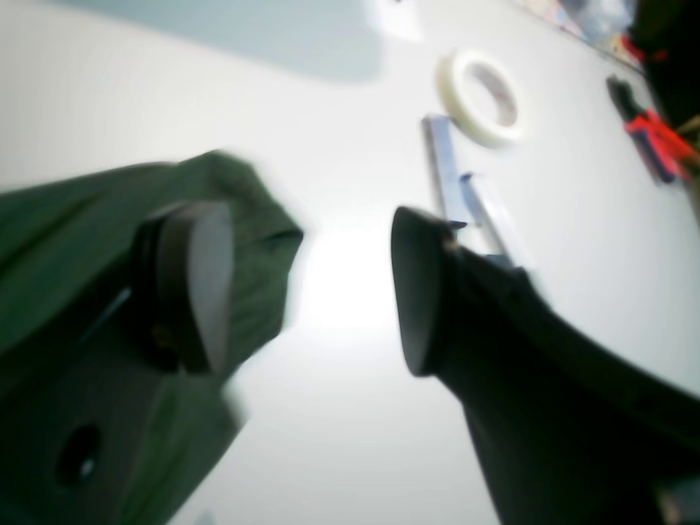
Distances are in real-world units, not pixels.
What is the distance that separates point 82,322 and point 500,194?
431mm

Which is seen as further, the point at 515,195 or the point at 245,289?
the point at 515,195

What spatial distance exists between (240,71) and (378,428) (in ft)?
0.946

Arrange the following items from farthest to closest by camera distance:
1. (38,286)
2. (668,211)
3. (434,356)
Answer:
(668,211)
(38,286)
(434,356)

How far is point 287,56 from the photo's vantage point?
0.342m

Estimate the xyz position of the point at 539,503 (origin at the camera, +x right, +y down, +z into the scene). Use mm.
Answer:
(30, 38, 66)

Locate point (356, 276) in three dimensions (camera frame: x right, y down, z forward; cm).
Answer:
(0.4, 1.1, 30.8)

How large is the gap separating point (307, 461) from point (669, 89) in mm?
920

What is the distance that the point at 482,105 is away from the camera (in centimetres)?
46.8

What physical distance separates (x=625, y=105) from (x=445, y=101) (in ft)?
1.406

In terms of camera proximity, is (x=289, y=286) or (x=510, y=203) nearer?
(x=289, y=286)

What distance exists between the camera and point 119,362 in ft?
0.234

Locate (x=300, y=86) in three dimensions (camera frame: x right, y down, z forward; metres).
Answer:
(-0.043, -0.151, 0.340)

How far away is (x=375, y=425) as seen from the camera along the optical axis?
0.279 m

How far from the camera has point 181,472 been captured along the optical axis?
0.201 m

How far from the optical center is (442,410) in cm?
31.3

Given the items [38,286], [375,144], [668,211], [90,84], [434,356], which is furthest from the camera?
[668,211]

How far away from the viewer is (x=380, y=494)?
0.266 meters

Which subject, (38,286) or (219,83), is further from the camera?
(219,83)

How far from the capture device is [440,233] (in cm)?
8.7

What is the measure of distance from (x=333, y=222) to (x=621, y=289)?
392mm

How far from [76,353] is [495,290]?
0.074 m

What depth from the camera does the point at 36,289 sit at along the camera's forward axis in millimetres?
180
